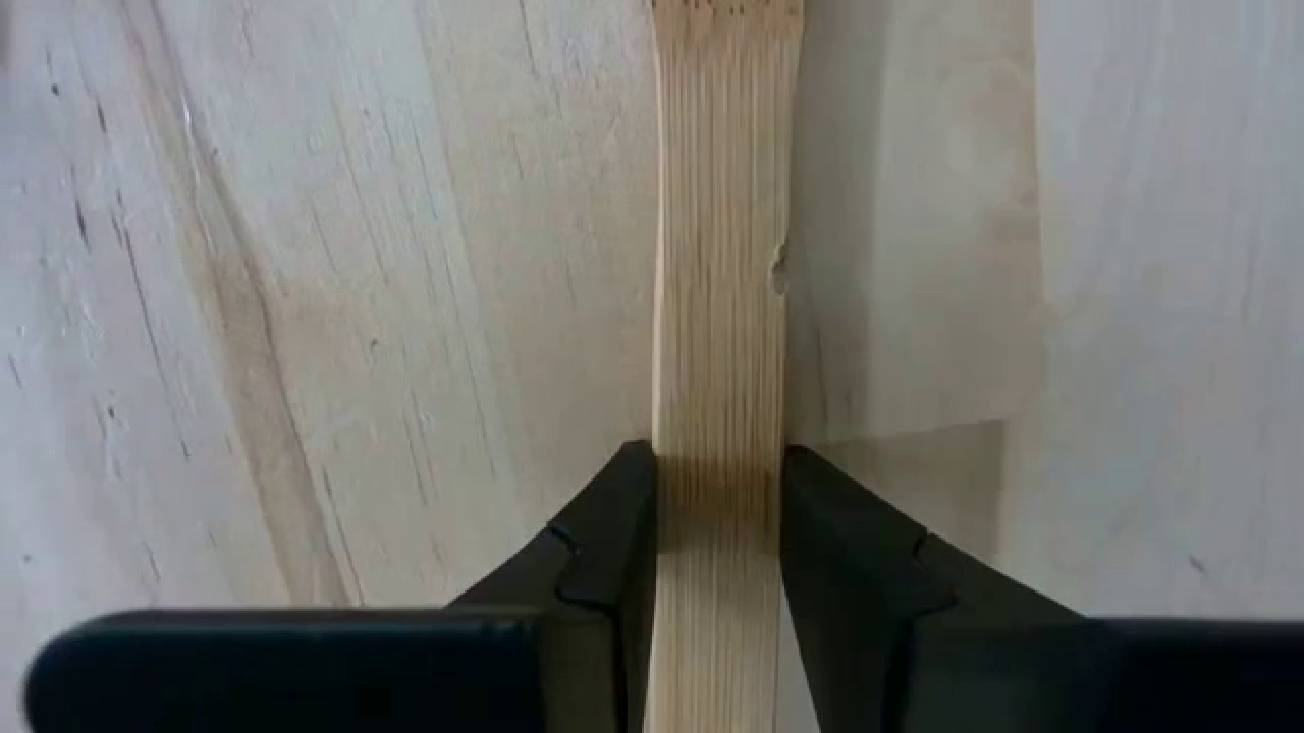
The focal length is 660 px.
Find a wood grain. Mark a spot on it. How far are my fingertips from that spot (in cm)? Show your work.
Where the fingertips would meet: pixel (718, 488), depth: about 11.0 cm
Wood grain: pixel (726, 41), depth: about 9.0 cm
Forward = object depth - fingertip depth = 9.0 - 11.0 = -2.0 cm
Right of the fingertips: about -0.1 cm
Down from the fingertips: about -6.4 cm
Total distance = sqrt(forward^2 + right^2 + down^2) = sqrt((-2.0)^2 + (-0.1)^2 + (-6.4)^2) = 6.7 cm
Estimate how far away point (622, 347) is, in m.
0.10
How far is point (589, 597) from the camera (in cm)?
6.1
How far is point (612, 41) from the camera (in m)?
0.09
